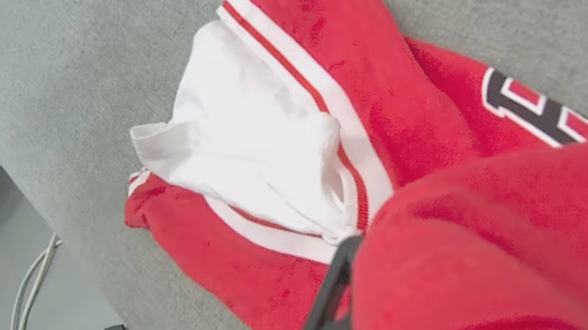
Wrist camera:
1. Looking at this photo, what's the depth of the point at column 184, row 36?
13.5 in
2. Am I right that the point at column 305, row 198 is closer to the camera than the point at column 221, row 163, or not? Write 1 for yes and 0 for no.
1
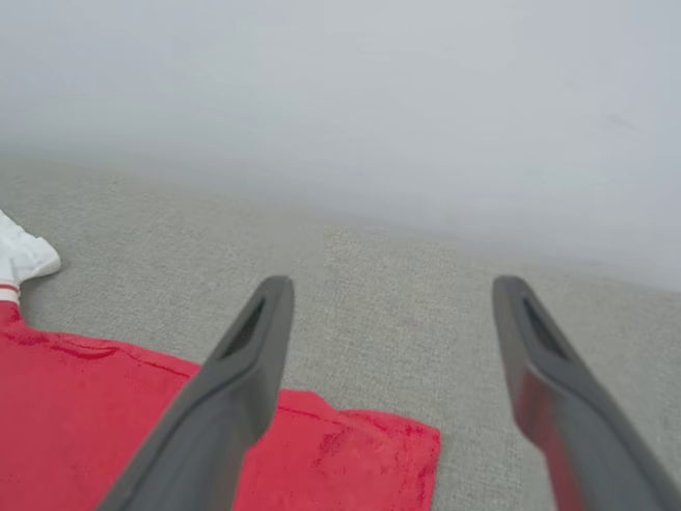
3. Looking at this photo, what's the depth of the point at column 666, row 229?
21.4 in
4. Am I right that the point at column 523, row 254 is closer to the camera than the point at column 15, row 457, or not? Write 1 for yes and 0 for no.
0
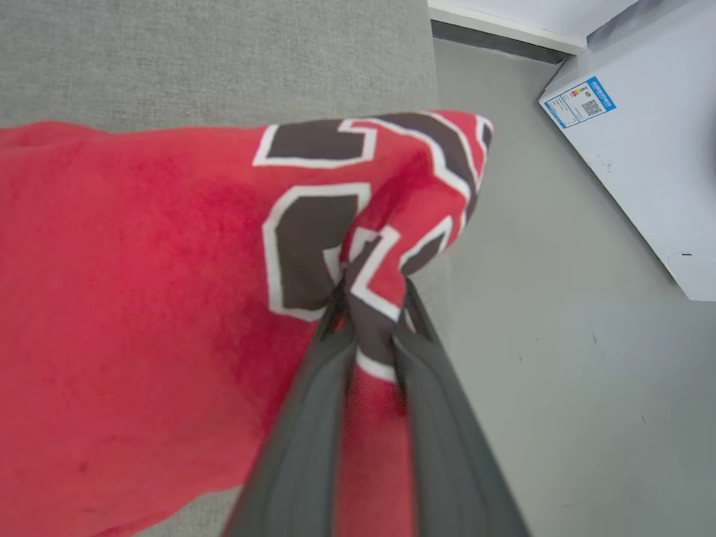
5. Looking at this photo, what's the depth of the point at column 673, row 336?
30.6 in
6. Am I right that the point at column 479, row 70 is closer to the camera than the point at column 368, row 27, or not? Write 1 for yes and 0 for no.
0
